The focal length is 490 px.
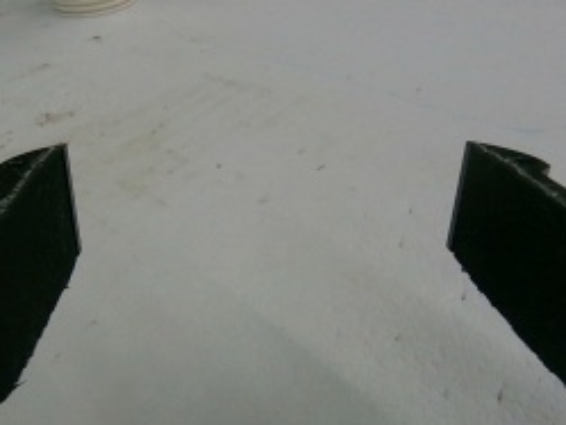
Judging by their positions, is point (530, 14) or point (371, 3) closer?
point (530, 14)

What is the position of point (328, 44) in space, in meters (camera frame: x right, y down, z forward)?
(0.027, -0.105, 0.311)

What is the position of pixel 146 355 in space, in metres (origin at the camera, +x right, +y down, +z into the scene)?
(-0.040, 0.042, 0.141)

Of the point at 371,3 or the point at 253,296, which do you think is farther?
the point at 371,3

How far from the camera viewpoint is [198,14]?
0.365 metres

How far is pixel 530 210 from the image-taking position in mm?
81

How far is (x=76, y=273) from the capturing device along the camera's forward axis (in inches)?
6.54

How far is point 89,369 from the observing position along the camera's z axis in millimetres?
137

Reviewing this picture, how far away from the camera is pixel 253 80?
0.276 metres

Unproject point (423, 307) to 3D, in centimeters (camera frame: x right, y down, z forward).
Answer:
(4.2, 2.9, 15.5)

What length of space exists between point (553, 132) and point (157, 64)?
0.702ft

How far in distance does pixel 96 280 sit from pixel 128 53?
20.3 cm

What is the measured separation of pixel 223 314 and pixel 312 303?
0.028 meters

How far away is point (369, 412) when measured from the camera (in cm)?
12.9

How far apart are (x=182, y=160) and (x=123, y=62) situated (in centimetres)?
12.7

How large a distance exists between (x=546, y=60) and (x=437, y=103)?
77 mm

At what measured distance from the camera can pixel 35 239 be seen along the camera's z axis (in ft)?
0.277

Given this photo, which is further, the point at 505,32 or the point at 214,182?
the point at 505,32

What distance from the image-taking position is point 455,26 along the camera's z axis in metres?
0.322

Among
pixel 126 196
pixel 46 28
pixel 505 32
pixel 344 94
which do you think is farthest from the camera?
pixel 46 28

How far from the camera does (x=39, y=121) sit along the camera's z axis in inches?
9.82

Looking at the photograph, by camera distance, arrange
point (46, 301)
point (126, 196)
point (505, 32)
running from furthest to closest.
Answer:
1. point (505, 32)
2. point (126, 196)
3. point (46, 301)

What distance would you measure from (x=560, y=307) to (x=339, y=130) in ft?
0.545
